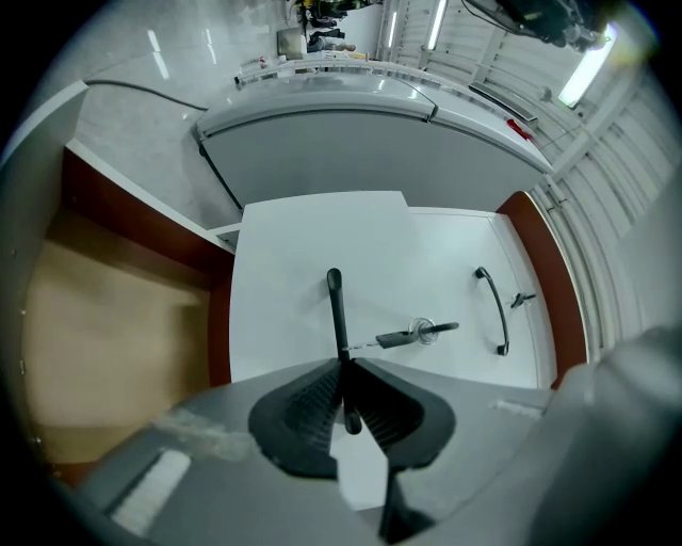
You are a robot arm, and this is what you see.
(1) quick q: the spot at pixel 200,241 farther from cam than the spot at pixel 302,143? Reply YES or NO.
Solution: NO
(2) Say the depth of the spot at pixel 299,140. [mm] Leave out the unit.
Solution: 360
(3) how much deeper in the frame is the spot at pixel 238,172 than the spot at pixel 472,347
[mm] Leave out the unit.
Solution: 265
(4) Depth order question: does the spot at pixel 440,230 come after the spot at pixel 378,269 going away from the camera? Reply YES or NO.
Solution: YES
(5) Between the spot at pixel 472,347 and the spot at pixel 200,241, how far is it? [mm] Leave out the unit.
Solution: 346
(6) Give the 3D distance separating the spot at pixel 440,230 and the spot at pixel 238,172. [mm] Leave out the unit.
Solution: 583
